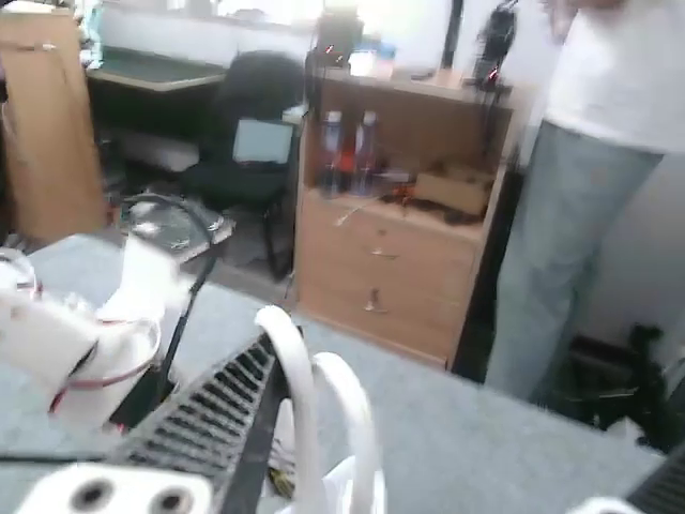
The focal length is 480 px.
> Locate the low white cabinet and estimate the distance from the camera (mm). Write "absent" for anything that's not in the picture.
absent
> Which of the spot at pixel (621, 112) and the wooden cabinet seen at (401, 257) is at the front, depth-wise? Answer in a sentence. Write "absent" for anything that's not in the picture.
Between the spot at pixel (621, 112) and the wooden cabinet seen at (401, 257), the one closer to the camera is the spot at pixel (621, 112).
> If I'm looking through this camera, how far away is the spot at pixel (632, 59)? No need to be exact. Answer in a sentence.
Along the camera's viewing axis, the spot at pixel (632, 59) is 786mm out.
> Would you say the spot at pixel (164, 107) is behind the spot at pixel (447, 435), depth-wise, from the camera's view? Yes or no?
Yes
